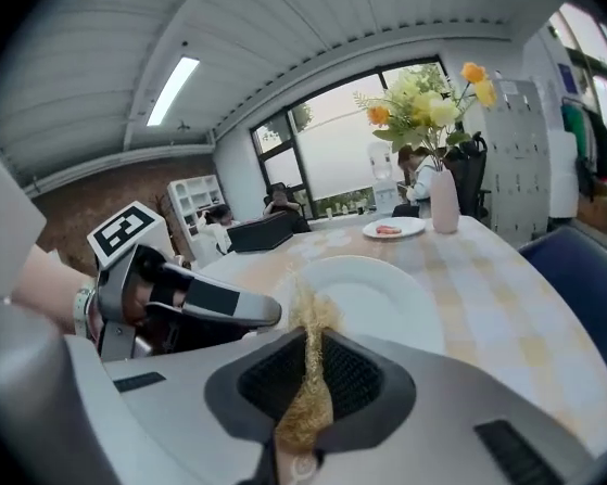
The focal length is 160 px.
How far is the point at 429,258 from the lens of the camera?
21.5 centimetres

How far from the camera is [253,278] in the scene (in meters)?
0.345

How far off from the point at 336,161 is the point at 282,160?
1.035 meters

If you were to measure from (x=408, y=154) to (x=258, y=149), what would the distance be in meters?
2.850

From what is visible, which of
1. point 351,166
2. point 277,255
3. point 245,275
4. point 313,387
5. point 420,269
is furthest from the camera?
point 351,166

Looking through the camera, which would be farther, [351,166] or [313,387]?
[351,166]

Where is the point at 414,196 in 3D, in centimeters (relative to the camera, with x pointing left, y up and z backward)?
(-80.4, 34.2, -102.9)

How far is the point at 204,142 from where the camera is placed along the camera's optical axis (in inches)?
117.32

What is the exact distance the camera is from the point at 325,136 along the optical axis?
96.16 inches

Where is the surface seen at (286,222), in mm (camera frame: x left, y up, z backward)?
(61, 68, -568)

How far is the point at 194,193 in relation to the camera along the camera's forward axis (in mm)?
2886

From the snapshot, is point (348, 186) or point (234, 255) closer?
point (234, 255)

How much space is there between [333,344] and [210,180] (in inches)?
155.54

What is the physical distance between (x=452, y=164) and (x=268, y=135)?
3.005 m

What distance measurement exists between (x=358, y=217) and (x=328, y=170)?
974 mm

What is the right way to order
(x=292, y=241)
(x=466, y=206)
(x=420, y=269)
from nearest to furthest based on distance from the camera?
(x=420, y=269) → (x=292, y=241) → (x=466, y=206)

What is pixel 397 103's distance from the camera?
0.597 feet

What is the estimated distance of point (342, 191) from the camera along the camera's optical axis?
2.699m

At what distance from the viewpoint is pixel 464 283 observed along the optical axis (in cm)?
14.2

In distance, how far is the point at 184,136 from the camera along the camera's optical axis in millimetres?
2524

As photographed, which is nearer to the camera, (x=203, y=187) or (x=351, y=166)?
(x=351, y=166)

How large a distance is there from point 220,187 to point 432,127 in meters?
3.986

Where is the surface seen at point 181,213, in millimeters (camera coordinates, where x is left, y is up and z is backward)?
(2235, 547, -2650)
